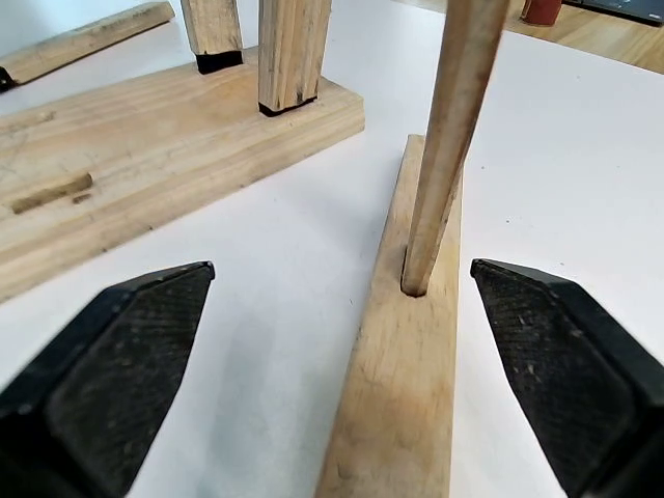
the spot at (x=196, y=109) behind the spot at (x=470, y=58) (depth): 147 millimeters
the spot at (x=440, y=392) camera depth: 101 millimeters
distance the spot at (x=196, y=109) to the spot at (x=302, y=435): 207 millimeters
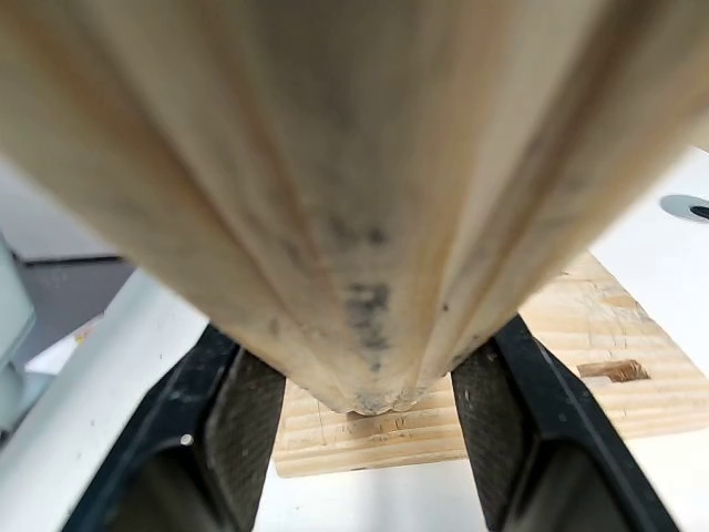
the spot at (x=655, y=417) behind the spot at (x=489, y=182) (depth): 132 millimeters
the spot at (x=152, y=303) camera depth: 286 millimeters
distance the spot at (x=655, y=417) to the spot at (x=147, y=338): 329 millimeters
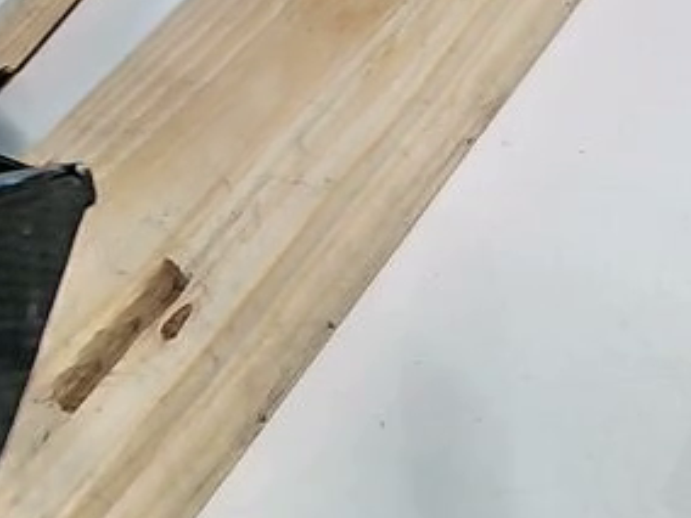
the spot at (x=616, y=74) camera depth: 168 millimeters
distance the spot at (x=256, y=161) to the spot at (x=485, y=37): 67 millimeters
